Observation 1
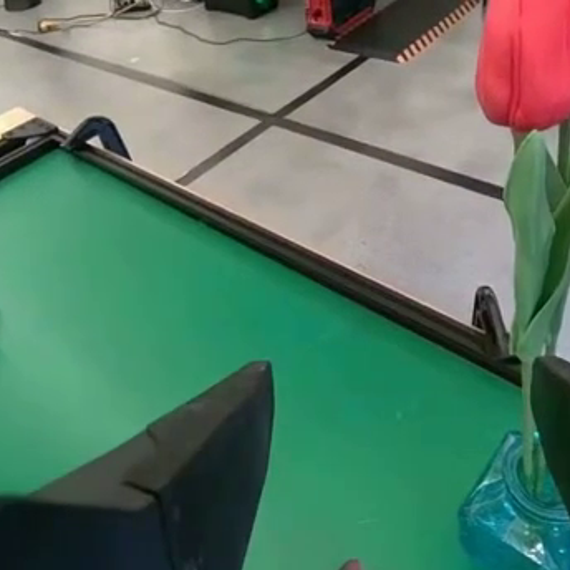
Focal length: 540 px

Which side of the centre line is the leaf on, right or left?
right
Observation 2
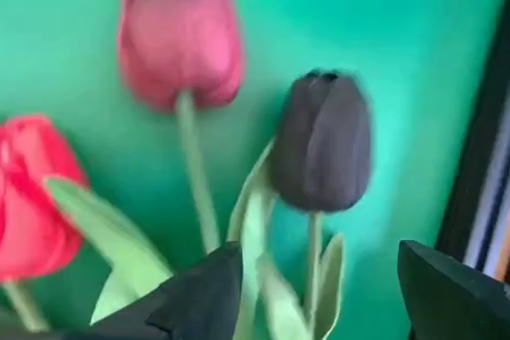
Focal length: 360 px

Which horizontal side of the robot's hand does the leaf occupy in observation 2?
left
